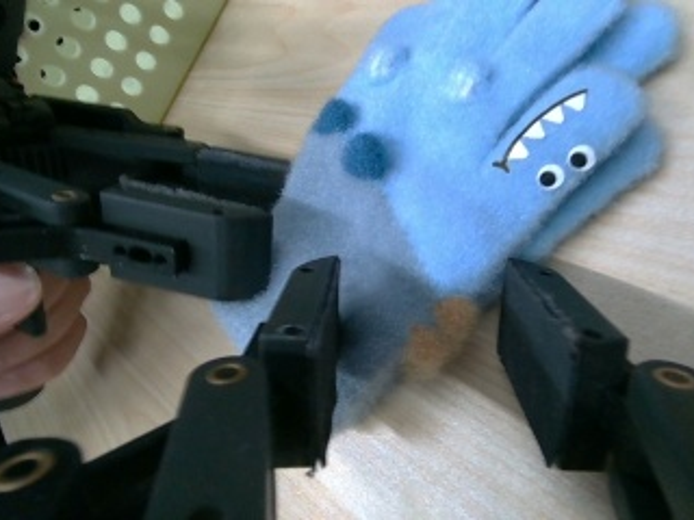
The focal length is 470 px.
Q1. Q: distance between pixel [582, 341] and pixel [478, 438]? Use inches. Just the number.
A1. 2.1

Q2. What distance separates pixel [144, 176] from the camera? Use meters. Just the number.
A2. 0.164

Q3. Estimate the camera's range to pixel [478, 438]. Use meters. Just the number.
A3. 0.106

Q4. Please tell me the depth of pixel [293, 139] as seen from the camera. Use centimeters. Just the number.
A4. 18.6

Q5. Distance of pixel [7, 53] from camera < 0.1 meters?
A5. Nope.

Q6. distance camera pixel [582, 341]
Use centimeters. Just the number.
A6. 6.3

